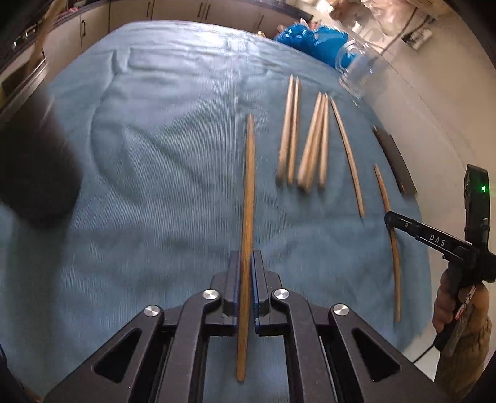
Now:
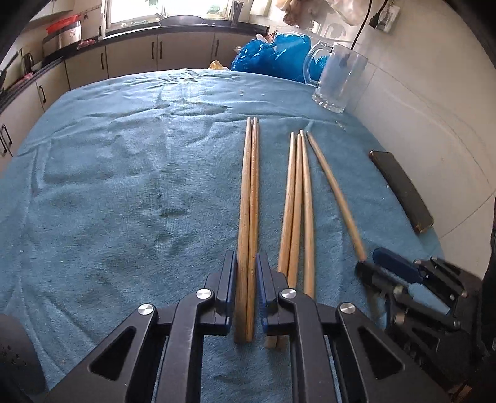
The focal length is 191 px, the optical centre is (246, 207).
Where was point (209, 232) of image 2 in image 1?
[267, 119]
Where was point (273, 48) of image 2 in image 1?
[314, 35]
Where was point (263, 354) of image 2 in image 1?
[293, 193]
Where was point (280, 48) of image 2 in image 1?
[321, 37]
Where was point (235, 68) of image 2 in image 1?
[280, 42]
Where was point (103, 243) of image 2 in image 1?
[192, 105]
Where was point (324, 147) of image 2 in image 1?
[340, 110]
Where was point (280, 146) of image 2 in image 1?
[311, 98]
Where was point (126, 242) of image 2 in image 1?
[211, 108]
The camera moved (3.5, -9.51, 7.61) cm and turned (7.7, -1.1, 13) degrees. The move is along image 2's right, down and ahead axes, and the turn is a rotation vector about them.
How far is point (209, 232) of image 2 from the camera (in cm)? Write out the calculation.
Same point in image 1: (267, 119)
Lens distortion: too large to triangulate
Depth ≈ 13.9 cm
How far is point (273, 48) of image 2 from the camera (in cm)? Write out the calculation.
Same point in image 1: (314, 35)
Lens distortion: too large to triangulate
Depth ≈ 47.8 cm
